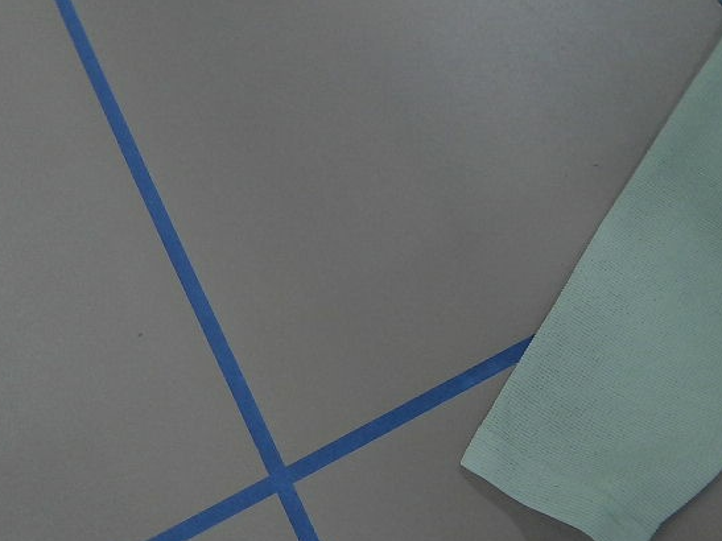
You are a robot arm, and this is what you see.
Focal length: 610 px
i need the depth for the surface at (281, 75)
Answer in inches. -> 16.1 inches
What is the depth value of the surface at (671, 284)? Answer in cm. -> 35.9 centimeters
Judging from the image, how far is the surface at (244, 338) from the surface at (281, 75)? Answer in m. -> 0.175 meters
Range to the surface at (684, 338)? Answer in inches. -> 13.8 inches
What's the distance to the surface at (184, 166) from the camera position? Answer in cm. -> 39.5 centimeters
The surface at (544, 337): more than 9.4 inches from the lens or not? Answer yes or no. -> yes
